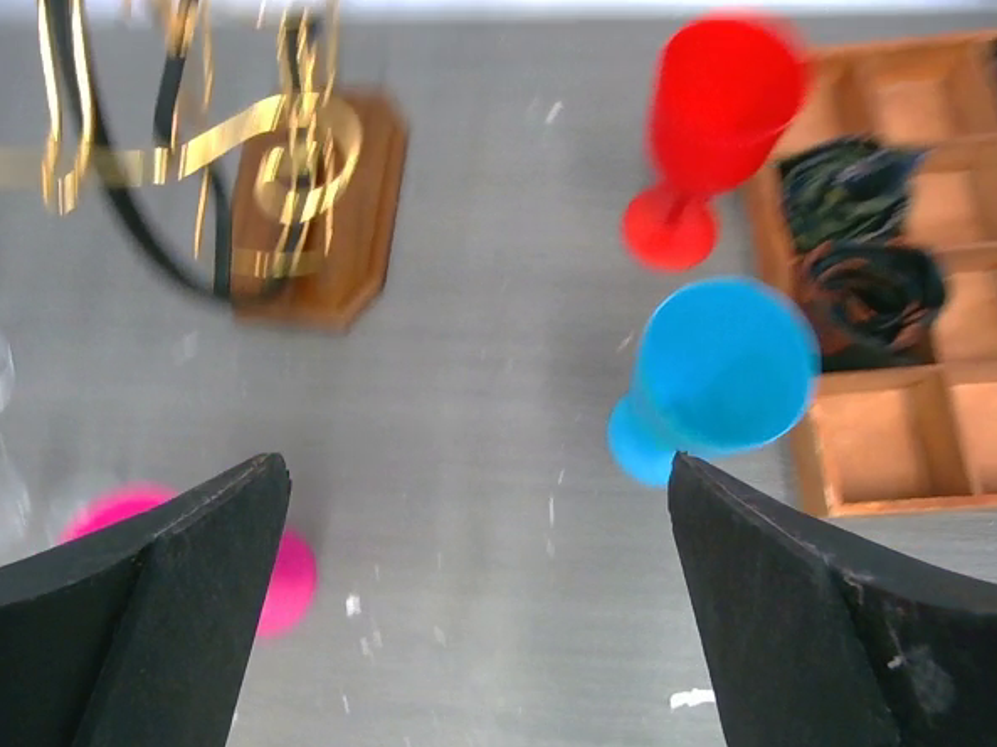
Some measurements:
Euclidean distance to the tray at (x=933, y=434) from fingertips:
417 millimeters.
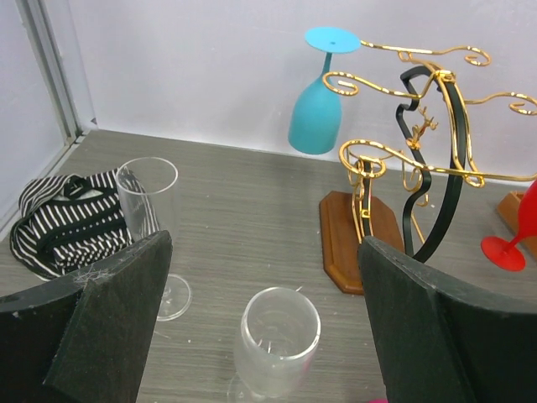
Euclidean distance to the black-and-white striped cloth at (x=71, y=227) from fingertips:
435 millimeters.
